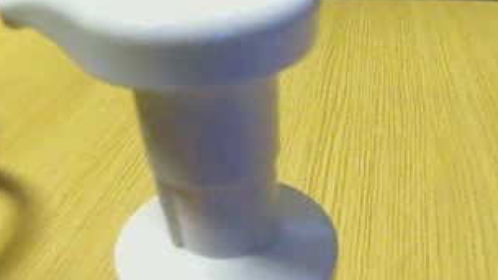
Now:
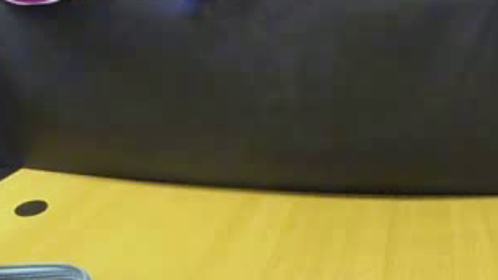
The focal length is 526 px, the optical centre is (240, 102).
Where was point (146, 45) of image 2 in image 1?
out of view
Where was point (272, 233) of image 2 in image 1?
hidden
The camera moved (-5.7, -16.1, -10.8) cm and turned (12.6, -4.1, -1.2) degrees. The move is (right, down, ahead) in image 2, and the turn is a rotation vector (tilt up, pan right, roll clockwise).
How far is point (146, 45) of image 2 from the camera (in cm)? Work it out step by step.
In image 1: out of view, so can't triangulate
Depth by eye ≈ 77.7 cm
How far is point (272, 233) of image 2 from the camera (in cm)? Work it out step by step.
In image 1: hidden, so can't triangulate
Depth by eye ≈ 68.7 cm
